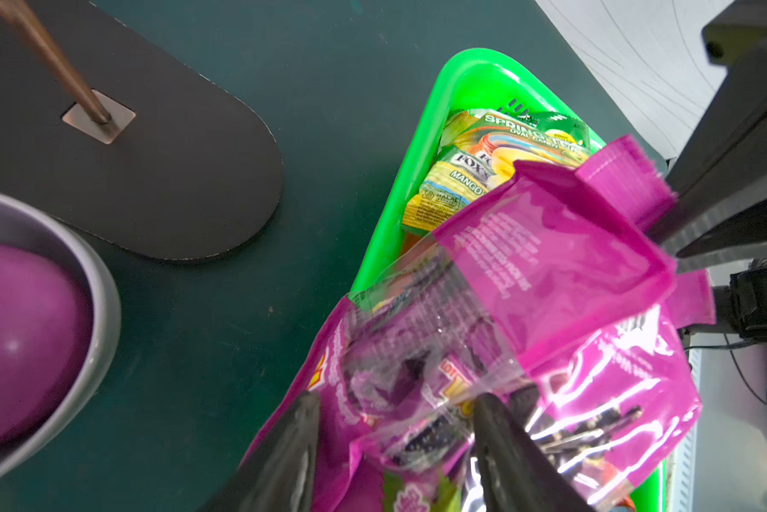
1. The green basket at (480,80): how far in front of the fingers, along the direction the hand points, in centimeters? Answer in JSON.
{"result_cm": 19.3}
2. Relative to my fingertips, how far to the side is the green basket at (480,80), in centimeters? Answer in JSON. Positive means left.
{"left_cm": -6.5}
